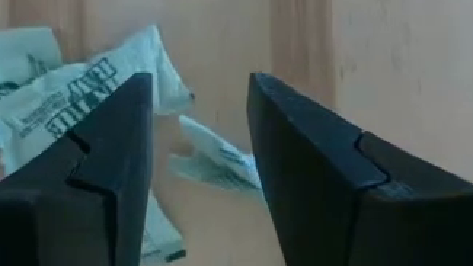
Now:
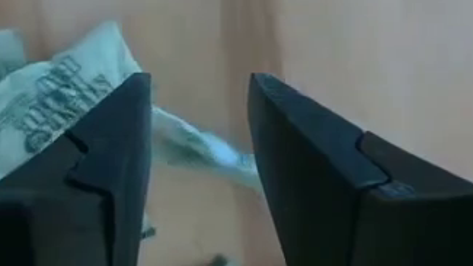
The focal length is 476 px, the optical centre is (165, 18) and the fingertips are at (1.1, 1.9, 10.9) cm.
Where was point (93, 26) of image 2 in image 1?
[134, 30]
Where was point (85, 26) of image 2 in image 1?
[126, 29]
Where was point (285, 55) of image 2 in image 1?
[340, 71]
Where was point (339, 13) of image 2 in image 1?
[403, 26]
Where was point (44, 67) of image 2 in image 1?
[79, 69]
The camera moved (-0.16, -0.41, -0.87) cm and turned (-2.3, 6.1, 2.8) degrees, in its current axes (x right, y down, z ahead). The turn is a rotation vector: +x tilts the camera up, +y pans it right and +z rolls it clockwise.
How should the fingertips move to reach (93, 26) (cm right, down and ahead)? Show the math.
Match in image 1: (134, 30)
Lens distortion: small, but the parallax is too slight for a reliable depth
Depth by eye ≈ 15.2 cm
Right of the camera = (x - centre x) * depth / focal length = (93 - 165) * 15.2 / 476 = -2.3 cm
Down from the camera = (y - centre y) * depth / focal length = (26 - 18) * 15.2 / 476 = 0.3 cm
Offset = (right, down, depth) - fingertips = (-2.3, 0.3, 15.2) - (1.1, 1.9, 10.9) = (-3.4, -1.6, 4.3) cm
Between the fingers? no
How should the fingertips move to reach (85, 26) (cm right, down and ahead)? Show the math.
Match in image 1: (126, 29)
Lens distortion: small
With the camera's turn undone = (126, 29) rotated by (2.3, -6.1, -2.8) degrees = (74, 13)
Shift in y = 13 - 26 = -13 px
Pixels from centre = 13 - 18 = -5 px
Depth = (focal length * move down - pixels from centre * move ahead) / shift = (476 * (-0.41) - (-5) * (-0.87)) / (-13) = (-195.16 - 4.35) / (-13) = -199.51 / (-13) = 15.3 cm
Right of the camera = (x - centre x) * depth / focal length = (85 - 165) * 15.3 / 476 = -2.6 cm
Down from the camera = (y - centre y) * depth / focal length = (26 - 18) * 15.3 / 476 = 0.3 cm
Offset = (right, down, depth) - fingertips = (-2.6, 0.3, 15.3) - (1.1, 1.9, 10.9) = (-3.7, -1.6, 4.4) cm
Between the fingers? no
